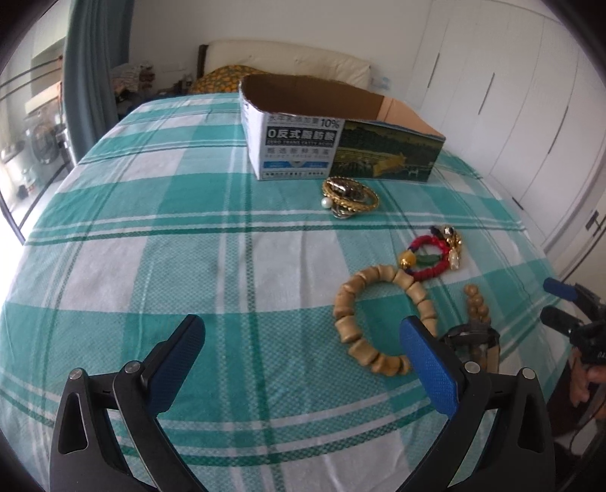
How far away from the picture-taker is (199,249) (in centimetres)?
17.5

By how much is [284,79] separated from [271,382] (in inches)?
16.46

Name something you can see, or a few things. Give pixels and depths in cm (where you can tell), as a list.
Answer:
- teal-and-white checked bedspread [189, 246]: 17.5 cm
- chunky tan wooden-bead bracelet [373, 314]
- pearl [326, 203]: 23.2 cm

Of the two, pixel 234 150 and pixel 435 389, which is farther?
pixel 234 150

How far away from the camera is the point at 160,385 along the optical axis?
6.1 centimetres

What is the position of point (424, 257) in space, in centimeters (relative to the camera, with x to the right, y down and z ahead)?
(12.1, 0.7, 20.7)

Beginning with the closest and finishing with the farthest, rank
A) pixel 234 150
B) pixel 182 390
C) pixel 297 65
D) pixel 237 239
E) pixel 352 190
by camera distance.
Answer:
pixel 182 390 → pixel 237 239 → pixel 352 190 → pixel 234 150 → pixel 297 65

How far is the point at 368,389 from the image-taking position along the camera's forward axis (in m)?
0.125

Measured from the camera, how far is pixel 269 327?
0.144 meters

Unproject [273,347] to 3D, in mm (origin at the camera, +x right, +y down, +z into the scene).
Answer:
(-17, 60, 135)

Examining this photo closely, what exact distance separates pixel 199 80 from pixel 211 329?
2.207 metres

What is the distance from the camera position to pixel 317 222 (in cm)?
22.0

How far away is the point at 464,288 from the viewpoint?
0.187 m

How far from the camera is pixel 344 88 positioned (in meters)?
0.357

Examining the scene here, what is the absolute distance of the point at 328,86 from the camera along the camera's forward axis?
34.8 cm

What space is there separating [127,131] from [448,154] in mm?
754

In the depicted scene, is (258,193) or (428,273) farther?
(258,193)

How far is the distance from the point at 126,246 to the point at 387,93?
3.067 m
